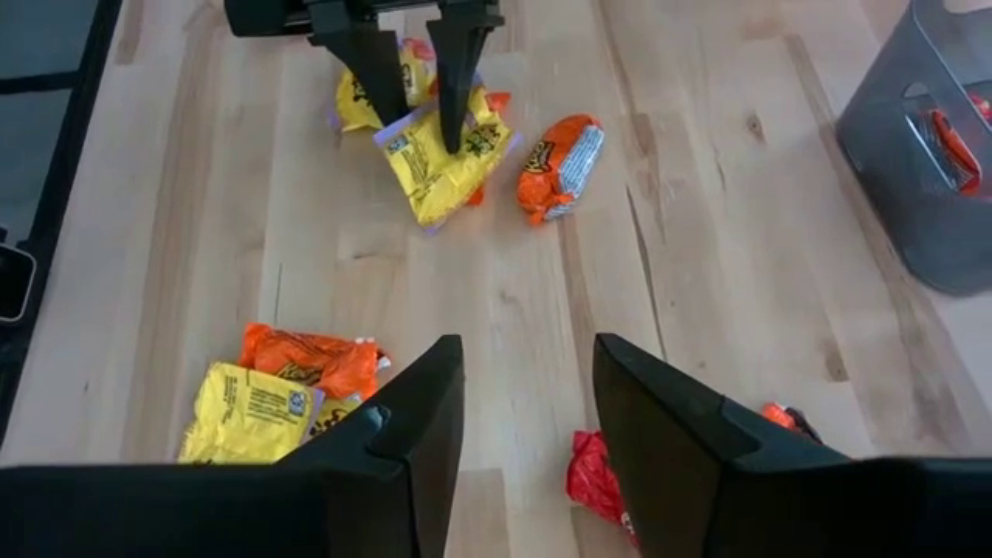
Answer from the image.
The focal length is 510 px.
If you slide a card upward over the picture from the bottom, which of the red-and-orange packet at (329, 363) or the yellow packet at (442, 177) disappears later? The yellow packet
Moving sideways at a steady speed, the red-and-orange packet at (329, 363) would exit the picture slowest by heading which way, left or right? Right
